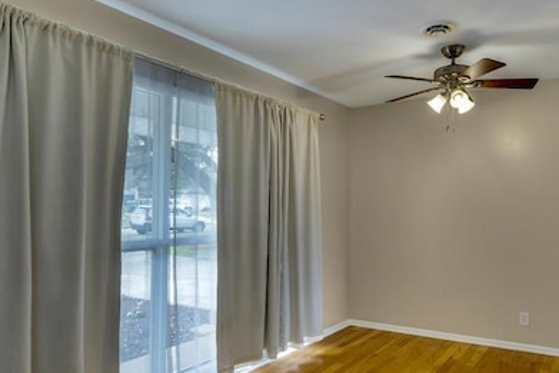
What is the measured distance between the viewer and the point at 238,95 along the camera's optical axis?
3.38 m

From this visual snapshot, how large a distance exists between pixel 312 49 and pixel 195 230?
5.23ft

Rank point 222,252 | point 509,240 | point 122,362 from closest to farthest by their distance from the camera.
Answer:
point 122,362, point 222,252, point 509,240

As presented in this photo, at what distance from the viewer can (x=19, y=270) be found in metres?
2.10

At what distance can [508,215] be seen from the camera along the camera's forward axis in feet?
12.5

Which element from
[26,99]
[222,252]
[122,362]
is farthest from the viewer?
[222,252]

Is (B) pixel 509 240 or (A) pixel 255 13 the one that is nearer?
(A) pixel 255 13

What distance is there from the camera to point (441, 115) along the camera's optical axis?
4285 mm

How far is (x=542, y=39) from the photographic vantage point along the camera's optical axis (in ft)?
9.39

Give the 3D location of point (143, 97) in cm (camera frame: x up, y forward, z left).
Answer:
(54, 278, 82)

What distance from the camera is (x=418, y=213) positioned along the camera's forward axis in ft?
14.4

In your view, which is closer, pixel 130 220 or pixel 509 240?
pixel 130 220

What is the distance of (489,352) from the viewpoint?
3686 mm

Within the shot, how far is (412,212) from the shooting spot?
442 cm

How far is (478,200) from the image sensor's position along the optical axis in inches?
157

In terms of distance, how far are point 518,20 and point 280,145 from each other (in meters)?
1.99

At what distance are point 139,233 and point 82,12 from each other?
4.21 feet

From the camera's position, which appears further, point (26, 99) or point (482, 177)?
point (482, 177)

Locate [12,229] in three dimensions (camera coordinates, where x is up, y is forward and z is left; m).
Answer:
(-0.21, 2.11, 1.22)

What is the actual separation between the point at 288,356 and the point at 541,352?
2.34 m

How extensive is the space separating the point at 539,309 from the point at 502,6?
8.89 feet

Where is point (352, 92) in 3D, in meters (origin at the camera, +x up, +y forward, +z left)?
(0.95, 4.33, -0.76)

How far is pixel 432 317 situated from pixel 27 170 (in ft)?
12.3
